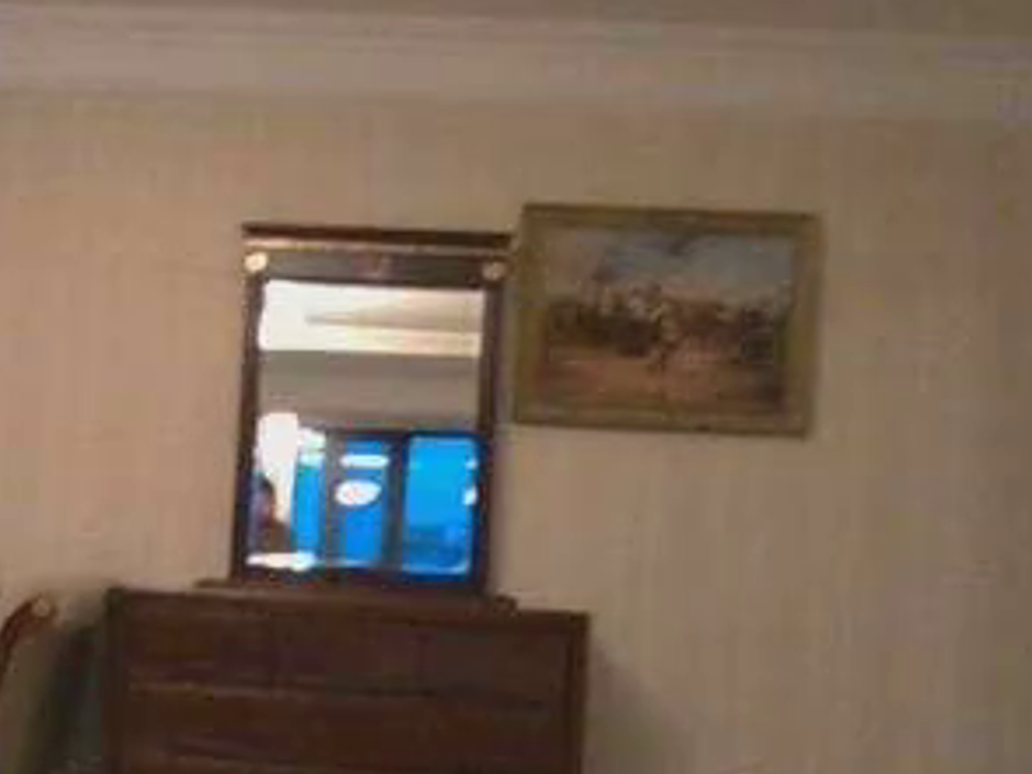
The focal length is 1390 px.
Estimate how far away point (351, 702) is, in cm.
309.3
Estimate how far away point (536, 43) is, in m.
3.619
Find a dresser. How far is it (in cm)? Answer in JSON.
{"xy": [243, 695], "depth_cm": 311.4}
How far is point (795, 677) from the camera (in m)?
3.483
